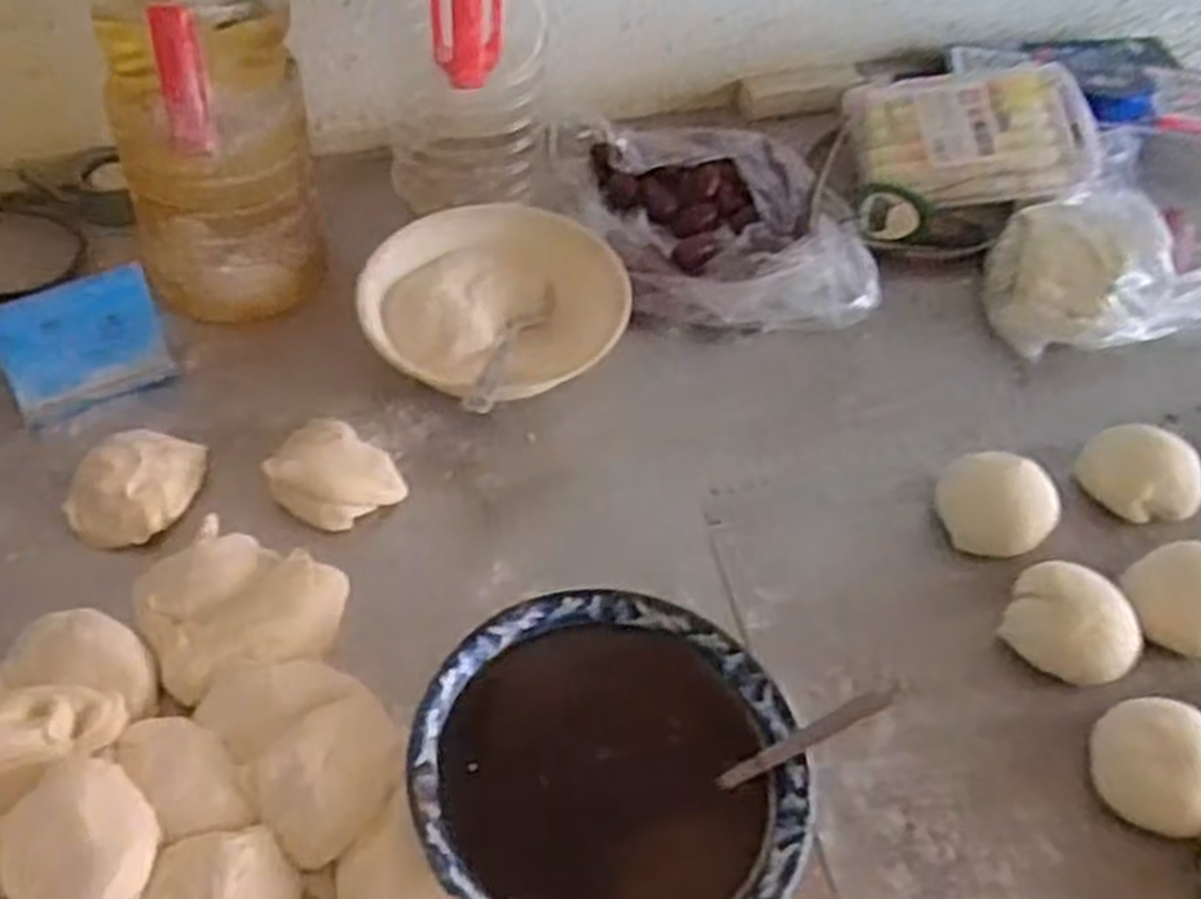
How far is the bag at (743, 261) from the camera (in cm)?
76.7
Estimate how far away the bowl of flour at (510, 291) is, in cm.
71.4
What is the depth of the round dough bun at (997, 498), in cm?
61.7
